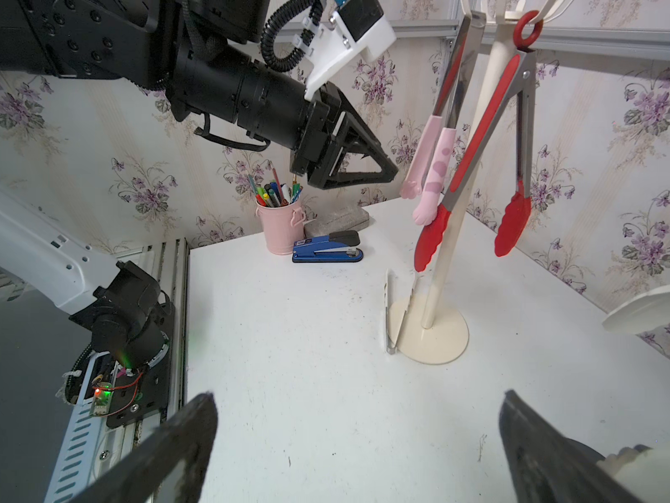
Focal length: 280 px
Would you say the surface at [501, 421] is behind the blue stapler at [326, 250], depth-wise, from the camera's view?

no

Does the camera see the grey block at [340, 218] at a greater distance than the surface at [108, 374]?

yes

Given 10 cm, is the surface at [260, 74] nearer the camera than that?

no

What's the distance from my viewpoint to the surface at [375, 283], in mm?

573 mm

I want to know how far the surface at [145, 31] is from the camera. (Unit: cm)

21.1 cm

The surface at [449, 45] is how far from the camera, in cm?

69.0 cm

